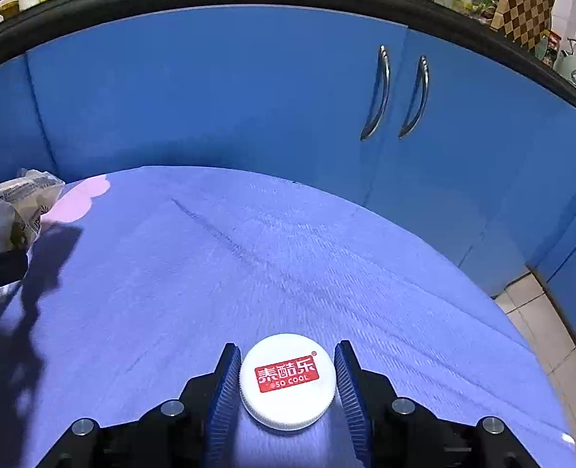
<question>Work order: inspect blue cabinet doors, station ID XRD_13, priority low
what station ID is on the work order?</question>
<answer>XRD_13</answer>
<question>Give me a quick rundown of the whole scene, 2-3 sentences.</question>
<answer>A black gripper is at the bottom of the view, with a round white item with a red label between its fingers, over a blue surface. Behind that are blue cabinet doors with curved metal handles under a dark countertop edge. Some clear crumpled plastic and a pink patch are at the left, and a bit of tiled floor shows at the right.</answer>
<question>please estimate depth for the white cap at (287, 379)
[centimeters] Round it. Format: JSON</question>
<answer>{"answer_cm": 11}</answer>
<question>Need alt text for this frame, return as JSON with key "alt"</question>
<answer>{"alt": "Wrist camera view of a black gripper and a round white item with a red label, above a blue surface in front of blue cabinets"}</answer>
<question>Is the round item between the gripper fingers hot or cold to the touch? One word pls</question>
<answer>Unknown</answer>
